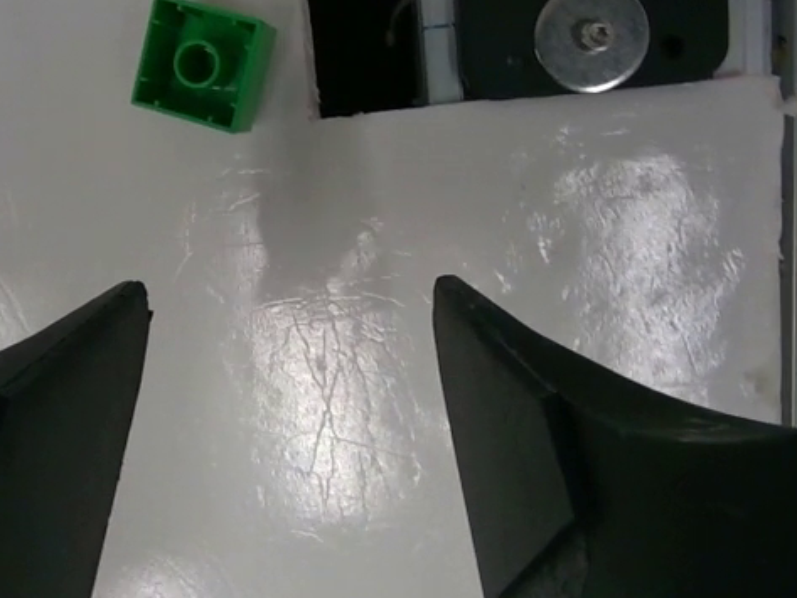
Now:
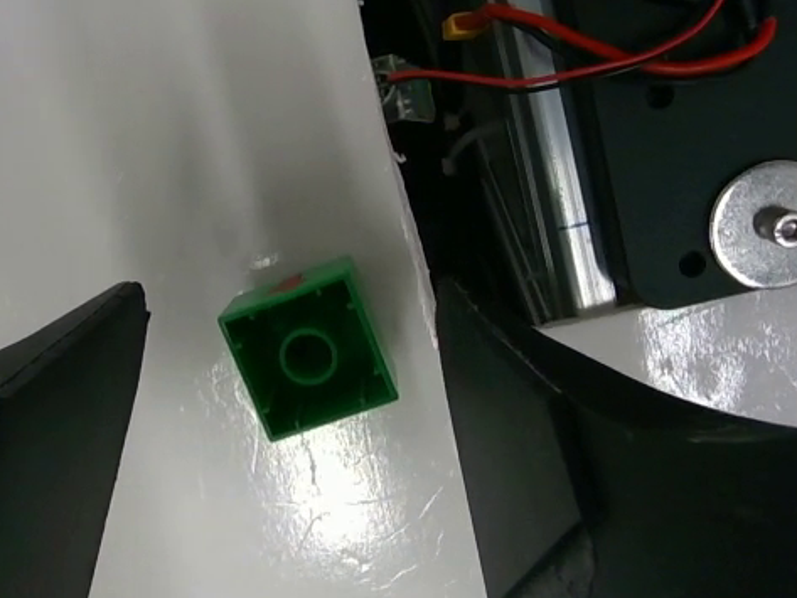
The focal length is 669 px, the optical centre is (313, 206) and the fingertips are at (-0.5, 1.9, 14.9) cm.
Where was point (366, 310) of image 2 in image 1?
[259, 61]
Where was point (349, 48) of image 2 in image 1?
out of view
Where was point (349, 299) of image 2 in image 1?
[249, 42]
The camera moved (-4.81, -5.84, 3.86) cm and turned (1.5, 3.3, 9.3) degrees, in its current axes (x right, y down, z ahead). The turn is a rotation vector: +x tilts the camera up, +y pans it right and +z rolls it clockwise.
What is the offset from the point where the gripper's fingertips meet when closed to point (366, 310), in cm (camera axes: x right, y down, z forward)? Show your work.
Match in image 1: (259, 61)
Lens distortion: small
Without the rotation = (259, 61) rotated by (-1.5, -3.3, -9.3) degrees = (199, 92)
Parallax in y = 92 - 310 = -218 px
Pixels from centre = 92 - 206 = -114 px
Depth = (focal length * move down - pixels from centre * move ahead) / parallax = (669 * (-5.84) - (-114) * 3.86) / (-218) = (-3906.96 - (-440.04)) / (-218) = -3466.92 / (-218) = 15.9 cm
Right of the camera = (x - centre x) * depth / focal length = (366 - 313) * 15.9 / 669 = 1.3 cm
Down from the camera = (y - centre y) * depth / focal length = (310 - 206) * 15.9 / 669 = 2.5 cm
From the fingertips = (right, down, depth) - fingertips = (1.3, 2.5, 15.9) - (-0.5, 1.9, 14.9) = (1.8, 0.6, 1.0) cm
If I closed now, would that point be between the fingertips? maybe
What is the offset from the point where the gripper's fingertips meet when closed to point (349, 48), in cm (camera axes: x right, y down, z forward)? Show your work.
Match in image 1: out of view, so can't triangulate
Estimated depth: about 16.0 cm
Right of the camera = (x - centre x) * depth / focal length = (349 - 313) * 16.0 / 669 = 0.9 cm
Down from the camera = (y - centre y) * depth / focal length = (48 - 206) * 16.0 / 669 = -3.8 cm
From the fingertips = (right, down, depth) - fingertips = (0.9, -3.8, 16.0) - (-0.5, 1.9, 14.9) = (1.4, -5.7, 1.1) cm
If I closed now, would that point be between the fingertips? no
